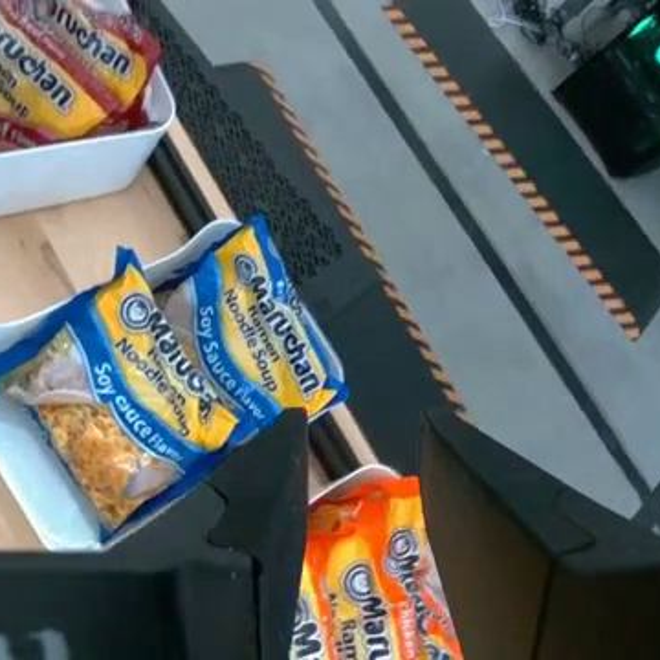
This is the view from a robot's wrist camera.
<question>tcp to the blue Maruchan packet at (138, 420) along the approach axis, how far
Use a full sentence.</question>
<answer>Projected onto the approach axis, the distance from the fingertips to the blue Maruchan packet at (138, 420) comes to 20.0cm.</answer>
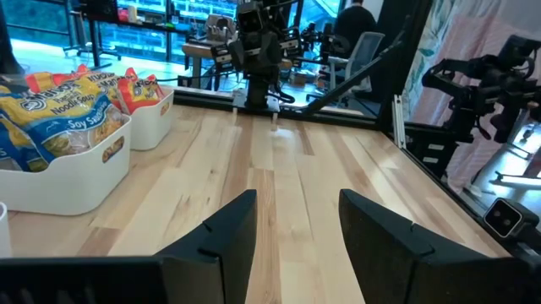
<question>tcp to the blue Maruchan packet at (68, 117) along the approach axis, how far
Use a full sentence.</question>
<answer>Projected onto the approach axis, the distance from the fingertips to the blue Maruchan packet at (68, 117) comes to 19.6cm.</answer>
